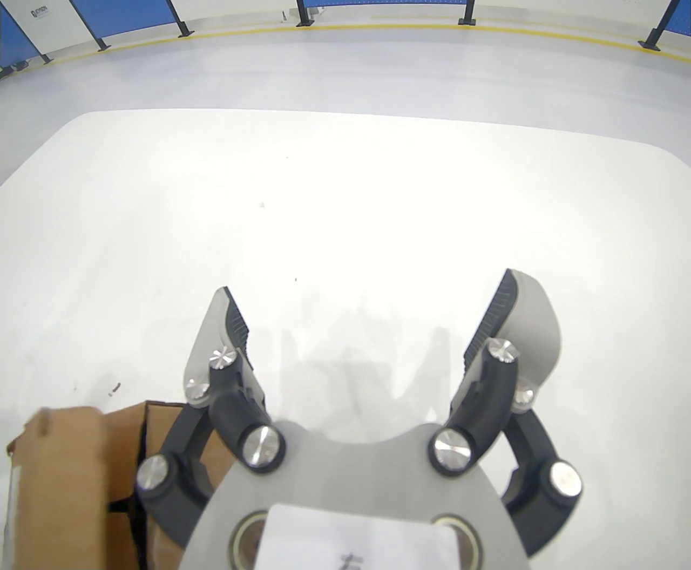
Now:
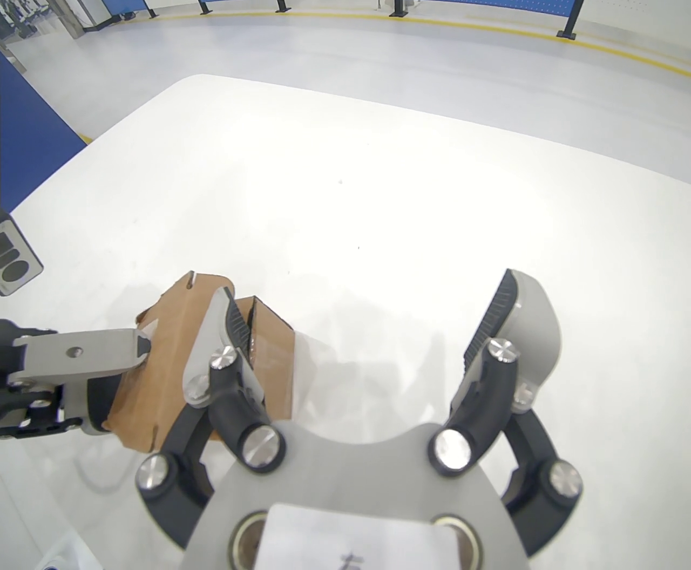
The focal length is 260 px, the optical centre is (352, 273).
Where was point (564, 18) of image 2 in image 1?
[462, 6]
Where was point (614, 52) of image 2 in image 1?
[510, 30]
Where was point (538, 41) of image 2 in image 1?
[442, 31]
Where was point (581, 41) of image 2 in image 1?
[481, 26]
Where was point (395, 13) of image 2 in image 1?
[302, 22]
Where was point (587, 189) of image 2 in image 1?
[527, 166]
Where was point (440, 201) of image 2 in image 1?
[380, 208]
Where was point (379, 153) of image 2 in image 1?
[303, 166]
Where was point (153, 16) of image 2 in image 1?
[47, 61]
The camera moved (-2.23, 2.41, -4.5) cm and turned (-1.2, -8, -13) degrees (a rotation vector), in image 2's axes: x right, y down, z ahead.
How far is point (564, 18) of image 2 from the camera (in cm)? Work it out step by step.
Same point in image 1: (462, 6)
Lens distortion: too large to triangulate
Estimated depth ≈ 186.7 cm
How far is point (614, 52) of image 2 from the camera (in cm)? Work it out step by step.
Same point in image 1: (510, 30)
Lens distortion: too large to triangulate
Estimated depth ≈ 172.4 cm
